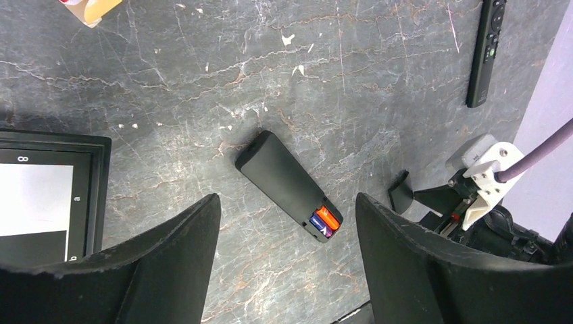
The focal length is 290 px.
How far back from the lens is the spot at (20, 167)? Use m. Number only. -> 0.129
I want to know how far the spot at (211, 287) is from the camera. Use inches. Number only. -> 9.8
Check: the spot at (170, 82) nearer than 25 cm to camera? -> Yes.
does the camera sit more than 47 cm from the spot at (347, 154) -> No.
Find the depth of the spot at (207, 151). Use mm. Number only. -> 202
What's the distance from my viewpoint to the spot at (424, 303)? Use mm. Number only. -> 73
